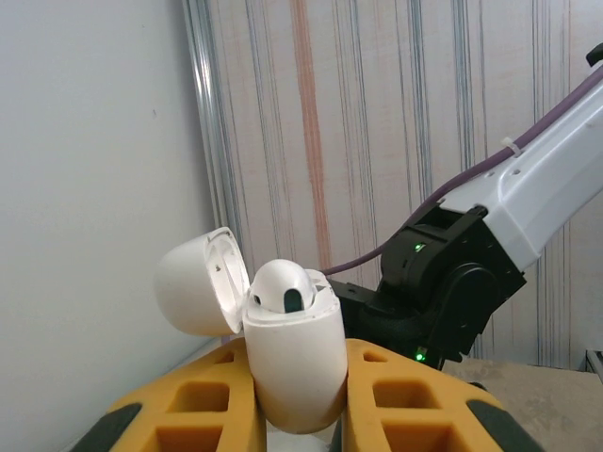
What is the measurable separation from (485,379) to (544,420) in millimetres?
104

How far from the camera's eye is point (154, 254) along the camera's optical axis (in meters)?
0.804

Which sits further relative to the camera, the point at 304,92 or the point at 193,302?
the point at 304,92

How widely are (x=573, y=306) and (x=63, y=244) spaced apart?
887 millimetres

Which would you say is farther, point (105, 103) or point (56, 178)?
point (105, 103)

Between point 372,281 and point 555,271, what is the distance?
330mm

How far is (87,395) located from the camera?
0.662 m

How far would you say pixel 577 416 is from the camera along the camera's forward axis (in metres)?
0.490

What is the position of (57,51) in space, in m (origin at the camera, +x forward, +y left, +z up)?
(0.622, 0.411, 0.295)

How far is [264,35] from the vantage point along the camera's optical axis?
0.792 m

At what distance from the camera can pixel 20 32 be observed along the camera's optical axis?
572 mm

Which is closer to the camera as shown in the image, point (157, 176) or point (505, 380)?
point (505, 380)

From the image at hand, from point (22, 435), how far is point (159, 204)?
0.464 meters

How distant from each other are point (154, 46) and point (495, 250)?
2.751 ft

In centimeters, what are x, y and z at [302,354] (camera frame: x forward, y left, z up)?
(7.0, -0.1, -2.5)

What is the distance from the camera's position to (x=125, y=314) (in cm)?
73.7

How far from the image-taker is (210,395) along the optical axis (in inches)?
2.85

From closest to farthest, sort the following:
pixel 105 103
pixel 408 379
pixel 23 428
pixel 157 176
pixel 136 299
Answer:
pixel 408 379 → pixel 23 428 → pixel 105 103 → pixel 136 299 → pixel 157 176

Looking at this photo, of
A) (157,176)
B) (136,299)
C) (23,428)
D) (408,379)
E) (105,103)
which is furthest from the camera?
(157,176)

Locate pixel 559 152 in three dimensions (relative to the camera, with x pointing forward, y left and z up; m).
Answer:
(0.238, -0.172, 0.047)

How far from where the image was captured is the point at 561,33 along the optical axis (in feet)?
1.876

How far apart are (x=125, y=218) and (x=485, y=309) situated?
69.7 centimetres

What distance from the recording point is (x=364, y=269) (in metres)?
0.791
